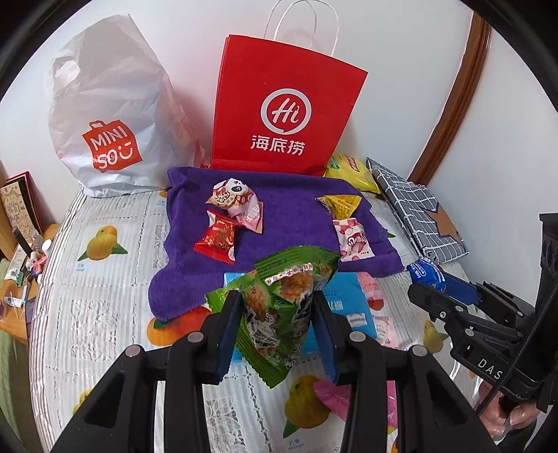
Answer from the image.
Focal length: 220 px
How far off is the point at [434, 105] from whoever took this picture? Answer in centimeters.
Relative to the camera, the point at [434, 105] sits at a depth of 43.3 centimeters.

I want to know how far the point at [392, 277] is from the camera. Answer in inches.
In this image, the depth of the point at [392, 277] is roughly 13.1 inches.

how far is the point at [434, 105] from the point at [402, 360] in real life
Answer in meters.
Measured point to point, the point at [402, 360] and the point at [434, 105] are 0.760 meters apart.

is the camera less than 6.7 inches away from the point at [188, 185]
nope

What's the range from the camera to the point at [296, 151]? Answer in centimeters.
The point at [296, 151] sits 36.4 centimeters from the camera.

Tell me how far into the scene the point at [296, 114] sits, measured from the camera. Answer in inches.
The camera is separated from the point at [296, 114] by 12.1 inches.

